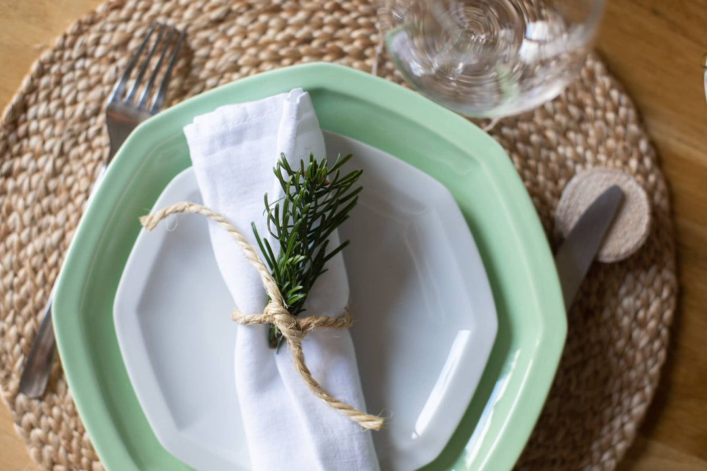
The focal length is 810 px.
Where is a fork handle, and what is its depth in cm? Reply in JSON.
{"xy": [45, 331], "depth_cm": 41.2}
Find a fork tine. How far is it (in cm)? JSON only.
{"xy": [166, 78], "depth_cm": 41.5}
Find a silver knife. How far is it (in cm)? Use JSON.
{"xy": [584, 241], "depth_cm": 40.9}
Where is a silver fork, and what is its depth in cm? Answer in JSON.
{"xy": [118, 130], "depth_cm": 41.3}
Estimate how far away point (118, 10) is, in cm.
42.7
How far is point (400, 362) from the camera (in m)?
0.384
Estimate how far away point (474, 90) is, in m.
0.370
